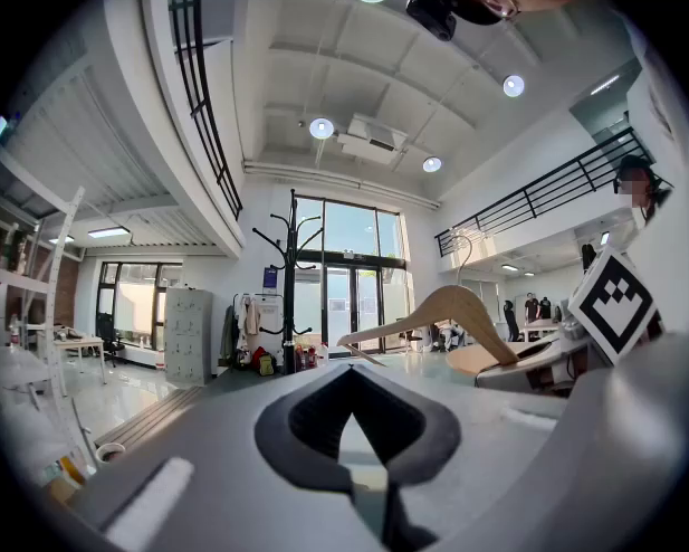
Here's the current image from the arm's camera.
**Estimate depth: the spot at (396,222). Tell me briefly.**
Roughly 5.10 m from the viewpoint.

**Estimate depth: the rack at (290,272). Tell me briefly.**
Roughly 0.79 m from the viewpoint.

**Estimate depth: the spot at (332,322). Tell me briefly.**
Roughly 3.95 m from the viewpoint.

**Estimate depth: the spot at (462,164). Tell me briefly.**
Roughly 3.72 m from the viewpoint.

